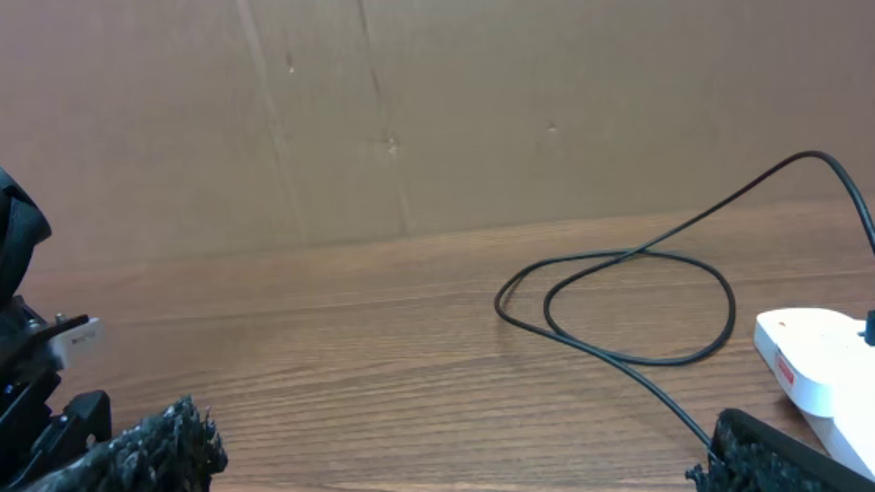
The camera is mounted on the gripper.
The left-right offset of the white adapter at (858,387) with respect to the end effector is 207 mm right.
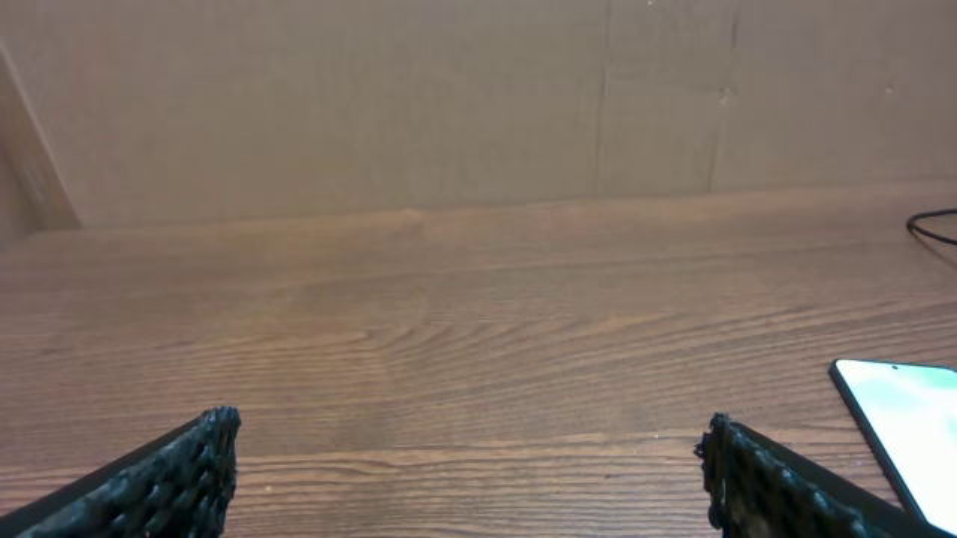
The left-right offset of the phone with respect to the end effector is 263 mm right.
